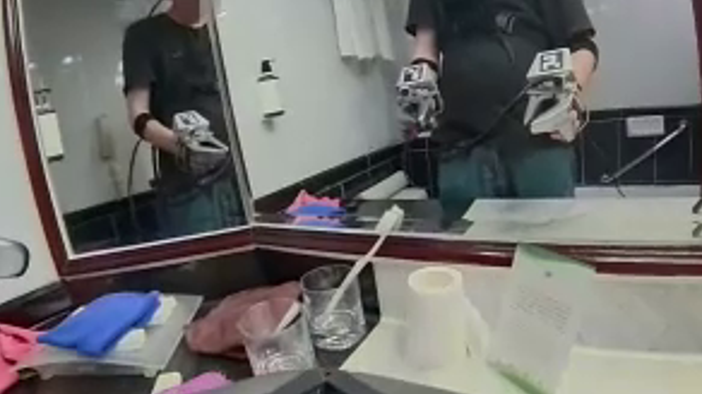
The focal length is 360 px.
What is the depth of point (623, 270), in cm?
31.0
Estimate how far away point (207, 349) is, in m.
0.48
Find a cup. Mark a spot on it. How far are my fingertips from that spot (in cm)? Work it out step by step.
Where the fingertips would meet: pixel (309, 359), depth ~ 10.7 cm
Cup: pixel (275, 351), depth ~ 38.3 cm
Forward = object depth - fingertip depth = 38.3 - 10.7 = 27.6 cm
Right of the fingertips ~ -5.7 cm
Down from the fingertips ~ 12.9 cm
Straight-line distance = sqrt(forward**2 + right**2 + down**2) = sqrt(27.6**2 + (-5.7)**2 + 12.9**2) = 31.0 cm
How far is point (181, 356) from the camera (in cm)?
47.2
